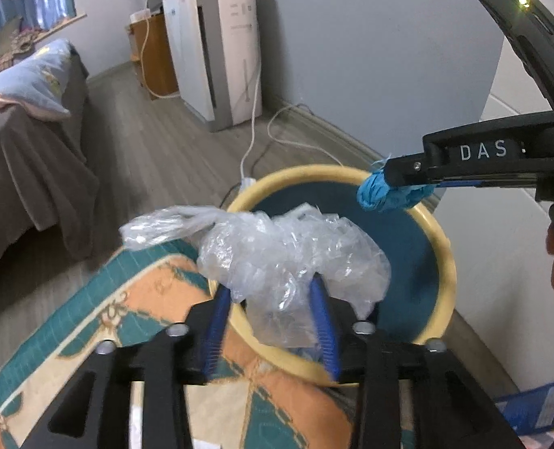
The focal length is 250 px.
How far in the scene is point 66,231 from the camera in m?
0.478

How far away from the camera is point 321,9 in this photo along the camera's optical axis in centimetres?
49.1

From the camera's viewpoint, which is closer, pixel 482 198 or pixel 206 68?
pixel 482 198

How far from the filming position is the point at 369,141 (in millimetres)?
655

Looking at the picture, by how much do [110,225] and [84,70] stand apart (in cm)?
172.8

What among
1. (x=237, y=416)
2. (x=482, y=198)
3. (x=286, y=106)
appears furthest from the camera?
(x=286, y=106)

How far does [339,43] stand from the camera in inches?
20.86

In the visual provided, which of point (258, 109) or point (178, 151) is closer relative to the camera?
point (178, 151)

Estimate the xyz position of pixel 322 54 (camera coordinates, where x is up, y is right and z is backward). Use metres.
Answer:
(0.500, 0.136, -0.601)

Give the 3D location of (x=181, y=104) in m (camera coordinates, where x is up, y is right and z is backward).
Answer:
(0.605, -0.476, -1.084)

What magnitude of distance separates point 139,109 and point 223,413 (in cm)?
141.1

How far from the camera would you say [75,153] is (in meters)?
0.585

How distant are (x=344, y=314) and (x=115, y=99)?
188.3cm

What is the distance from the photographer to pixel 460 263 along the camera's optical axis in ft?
1.255

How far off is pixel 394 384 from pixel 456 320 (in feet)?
1.784

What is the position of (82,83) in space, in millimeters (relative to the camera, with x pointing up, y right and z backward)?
(956, -1318, -1097)

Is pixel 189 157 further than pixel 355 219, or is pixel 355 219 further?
pixel 189 157

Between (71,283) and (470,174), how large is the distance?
2.484 ft

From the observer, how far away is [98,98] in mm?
1378

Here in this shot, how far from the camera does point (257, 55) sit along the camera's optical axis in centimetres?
74.1

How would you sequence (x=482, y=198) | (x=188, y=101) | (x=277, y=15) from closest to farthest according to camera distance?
(x=482, y=198), (x=277, y=15), (x=188, y=101)

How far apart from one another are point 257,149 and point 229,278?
72.9cm

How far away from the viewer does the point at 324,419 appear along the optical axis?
6.30 inches
